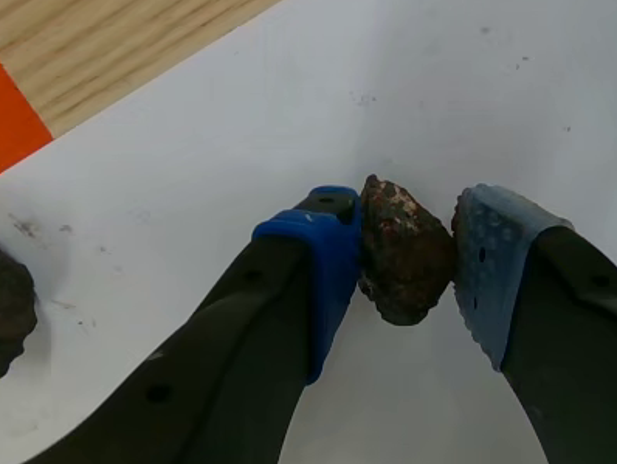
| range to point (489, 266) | 0.12 m |
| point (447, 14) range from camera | 0.11 m |
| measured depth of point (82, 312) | 0.14 m |
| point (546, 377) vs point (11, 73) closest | point (546, 377) |
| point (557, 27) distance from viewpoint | 0.11 m |
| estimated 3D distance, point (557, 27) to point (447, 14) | 0.02 m |
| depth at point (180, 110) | 0.12 m |
